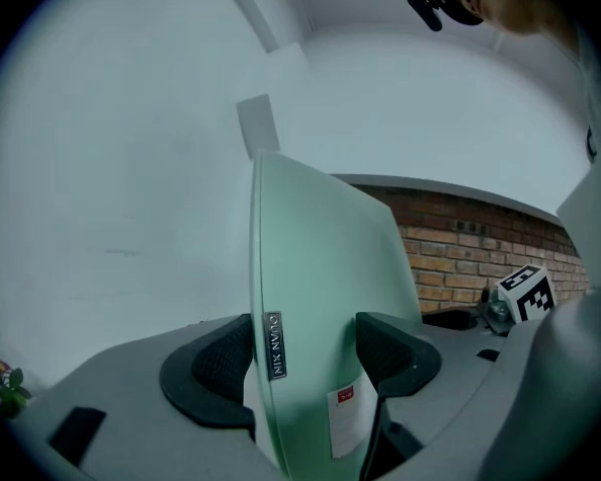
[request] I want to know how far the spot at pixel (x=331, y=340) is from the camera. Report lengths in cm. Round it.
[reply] 10 centimetres.
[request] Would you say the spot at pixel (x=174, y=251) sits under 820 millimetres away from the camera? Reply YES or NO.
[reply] YES.
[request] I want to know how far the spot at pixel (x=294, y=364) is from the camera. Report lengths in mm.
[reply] 81 millimetres.
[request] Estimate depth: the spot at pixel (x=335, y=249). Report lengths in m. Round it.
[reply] 0.12 metres.
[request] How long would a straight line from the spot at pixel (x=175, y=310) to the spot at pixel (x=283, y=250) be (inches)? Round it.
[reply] 18 inches.
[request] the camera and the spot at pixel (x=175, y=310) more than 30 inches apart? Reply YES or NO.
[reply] NO.
